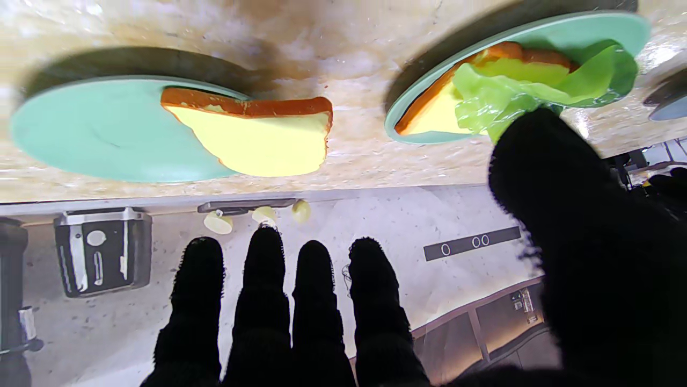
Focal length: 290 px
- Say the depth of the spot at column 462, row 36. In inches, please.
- 7.4 in
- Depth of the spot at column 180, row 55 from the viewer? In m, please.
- 0.165 m
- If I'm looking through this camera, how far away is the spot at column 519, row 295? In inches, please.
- 32.5 in
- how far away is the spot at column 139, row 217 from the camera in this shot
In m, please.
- 0.418 m
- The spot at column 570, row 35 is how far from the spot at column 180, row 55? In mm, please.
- 247 mm
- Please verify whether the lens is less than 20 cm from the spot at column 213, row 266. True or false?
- True
